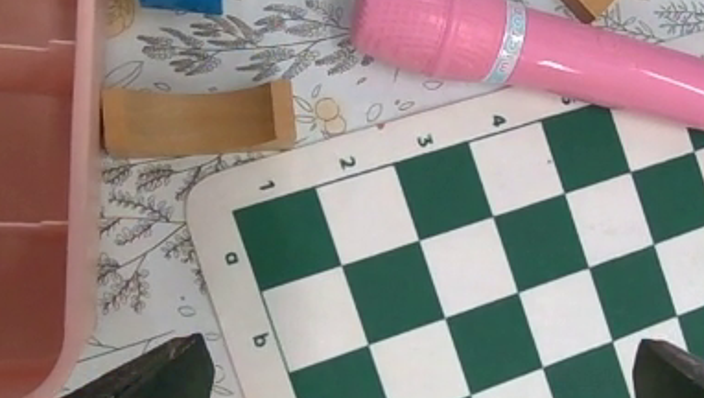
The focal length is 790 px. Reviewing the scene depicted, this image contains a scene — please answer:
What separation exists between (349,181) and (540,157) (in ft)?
0.302

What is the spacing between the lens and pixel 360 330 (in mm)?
350

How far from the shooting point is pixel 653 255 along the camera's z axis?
1.226 ft

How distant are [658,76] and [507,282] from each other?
0.116m

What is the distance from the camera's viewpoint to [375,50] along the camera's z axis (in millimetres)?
340

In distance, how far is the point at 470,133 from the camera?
36.8 cm

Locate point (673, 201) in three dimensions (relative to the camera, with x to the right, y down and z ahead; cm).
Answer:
(15.9, 0.1, 37.8)

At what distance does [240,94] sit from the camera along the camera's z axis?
0.345 meters

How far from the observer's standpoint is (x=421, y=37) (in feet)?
1.083

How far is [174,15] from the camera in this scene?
0.357 metres

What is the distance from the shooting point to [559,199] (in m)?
0.370

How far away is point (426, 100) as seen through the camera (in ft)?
1.208

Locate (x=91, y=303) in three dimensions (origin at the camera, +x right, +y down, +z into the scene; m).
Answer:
(-0.102, 0.042, 0.322)

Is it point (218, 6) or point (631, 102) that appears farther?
point (631, 102)

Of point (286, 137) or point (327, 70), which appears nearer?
point (286, 137)

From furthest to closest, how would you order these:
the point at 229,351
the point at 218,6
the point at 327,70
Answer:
the point at 327,70
the point at 229,351
the point at 218,6

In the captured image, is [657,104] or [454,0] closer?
[454,0]

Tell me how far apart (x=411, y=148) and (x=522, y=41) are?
0.068 meters

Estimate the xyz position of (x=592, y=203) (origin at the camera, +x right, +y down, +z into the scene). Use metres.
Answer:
(0.116, 0.002, 0.372)

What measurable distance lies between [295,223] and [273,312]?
0.130 ft

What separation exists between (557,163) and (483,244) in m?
0.054

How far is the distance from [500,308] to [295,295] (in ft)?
0.308

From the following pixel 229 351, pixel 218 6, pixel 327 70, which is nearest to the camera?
pixel 218 6
